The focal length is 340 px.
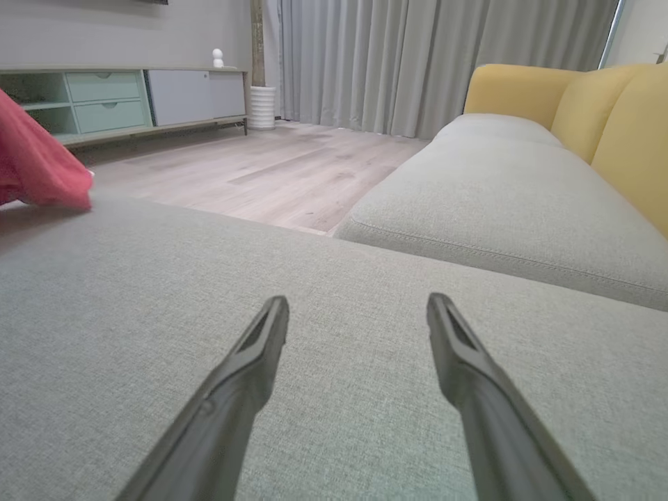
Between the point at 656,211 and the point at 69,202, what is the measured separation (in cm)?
100.7

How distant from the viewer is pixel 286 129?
3.413 m

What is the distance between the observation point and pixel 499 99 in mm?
2322

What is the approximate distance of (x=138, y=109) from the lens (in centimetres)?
209.5

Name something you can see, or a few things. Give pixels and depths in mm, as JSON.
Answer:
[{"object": "low cabinet", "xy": [116, 94], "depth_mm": 1969}]

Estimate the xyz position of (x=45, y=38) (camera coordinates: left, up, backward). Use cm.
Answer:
(149.4, 109.9, -186.5)

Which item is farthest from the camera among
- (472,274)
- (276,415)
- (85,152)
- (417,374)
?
(85,152)

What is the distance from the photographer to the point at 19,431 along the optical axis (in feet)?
0.531

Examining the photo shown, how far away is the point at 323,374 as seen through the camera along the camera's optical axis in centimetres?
19.4

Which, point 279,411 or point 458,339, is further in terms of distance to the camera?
point 279,411

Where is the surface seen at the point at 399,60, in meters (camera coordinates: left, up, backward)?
(-0.608, 1.745, -3.254)

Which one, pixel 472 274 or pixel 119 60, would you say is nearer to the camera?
pixel 472 274

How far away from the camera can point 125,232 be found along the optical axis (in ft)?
1.215

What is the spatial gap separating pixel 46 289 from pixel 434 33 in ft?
11.759

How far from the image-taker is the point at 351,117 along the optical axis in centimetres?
365.4

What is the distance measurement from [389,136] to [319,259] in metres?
3.327

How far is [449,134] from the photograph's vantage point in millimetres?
1341

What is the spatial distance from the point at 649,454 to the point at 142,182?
1.982 meters
